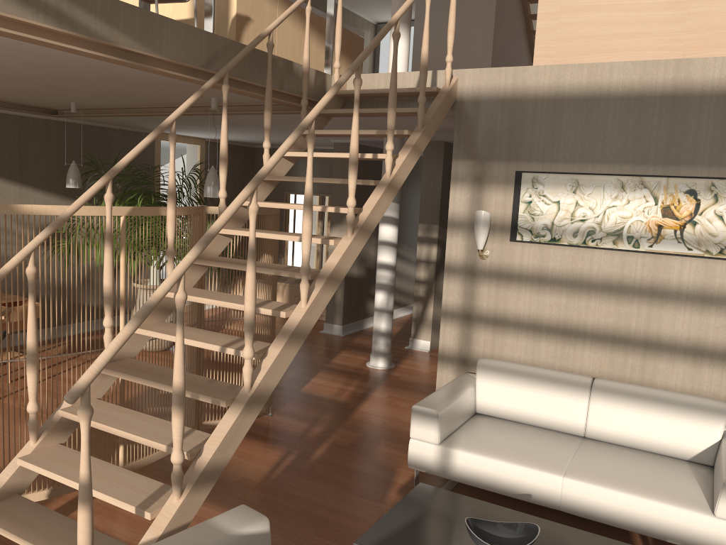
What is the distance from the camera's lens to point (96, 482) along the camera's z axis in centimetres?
268

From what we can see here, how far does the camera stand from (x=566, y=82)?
13.6ft

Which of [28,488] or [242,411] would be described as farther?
[28,488]

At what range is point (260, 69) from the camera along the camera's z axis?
4.26 meters

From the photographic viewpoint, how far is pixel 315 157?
4300mm

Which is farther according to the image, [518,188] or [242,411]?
[518,188]

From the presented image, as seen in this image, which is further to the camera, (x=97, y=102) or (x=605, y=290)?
(x=97, y=102)

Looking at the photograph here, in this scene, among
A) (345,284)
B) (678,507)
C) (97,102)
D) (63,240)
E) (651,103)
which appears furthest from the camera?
(345,284)

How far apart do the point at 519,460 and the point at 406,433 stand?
4.69ft

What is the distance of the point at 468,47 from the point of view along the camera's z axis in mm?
8175

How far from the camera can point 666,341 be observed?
399 centimetres

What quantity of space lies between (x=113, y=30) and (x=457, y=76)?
2356 millimetres

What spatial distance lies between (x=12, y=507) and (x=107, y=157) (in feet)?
17.6

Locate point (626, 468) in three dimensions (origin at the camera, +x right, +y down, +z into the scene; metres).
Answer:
(1.42, 1.05, 3.38)

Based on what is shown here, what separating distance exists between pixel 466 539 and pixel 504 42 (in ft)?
23.6

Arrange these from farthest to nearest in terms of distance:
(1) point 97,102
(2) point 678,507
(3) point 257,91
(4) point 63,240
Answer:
(4) point 63,240 > (1) point 97,102 > (3) point 257,91 > (2) point 678,507

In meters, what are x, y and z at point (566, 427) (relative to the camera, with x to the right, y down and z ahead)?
(1.25, 0.95, 3.84)

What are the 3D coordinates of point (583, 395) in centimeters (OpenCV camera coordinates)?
(134, 75, 382)

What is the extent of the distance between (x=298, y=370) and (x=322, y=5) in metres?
7.14

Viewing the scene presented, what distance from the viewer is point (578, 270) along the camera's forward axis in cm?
422

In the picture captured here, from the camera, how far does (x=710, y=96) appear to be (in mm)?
3762

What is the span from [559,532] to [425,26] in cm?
304

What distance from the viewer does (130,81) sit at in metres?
4.45
